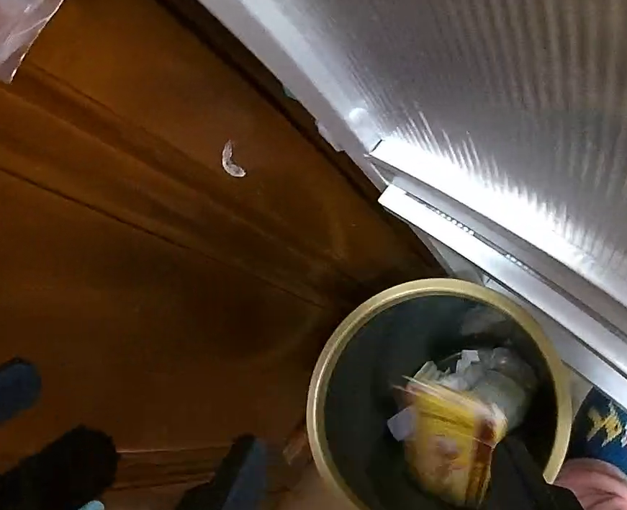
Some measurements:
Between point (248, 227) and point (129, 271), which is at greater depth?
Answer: Point (248, 227)
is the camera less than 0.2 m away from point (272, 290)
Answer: No
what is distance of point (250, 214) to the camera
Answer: 0.313 m
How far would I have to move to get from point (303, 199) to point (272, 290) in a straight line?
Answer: 0.083 m
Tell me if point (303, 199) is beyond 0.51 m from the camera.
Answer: No
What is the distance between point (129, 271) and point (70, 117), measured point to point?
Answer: 0.110 m
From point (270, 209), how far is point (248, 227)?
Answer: 0.020 m
